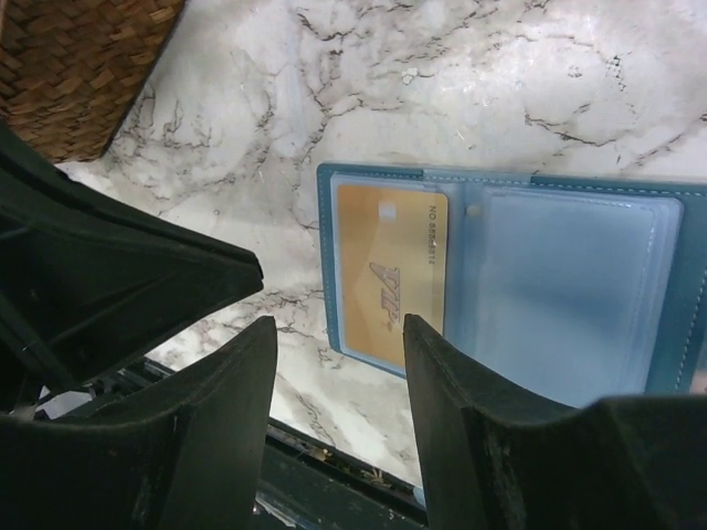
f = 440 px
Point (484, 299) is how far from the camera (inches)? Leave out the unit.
6.8
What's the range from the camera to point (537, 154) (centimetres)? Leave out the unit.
15.3
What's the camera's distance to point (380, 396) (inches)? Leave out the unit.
9.4
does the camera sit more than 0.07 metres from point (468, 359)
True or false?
True.
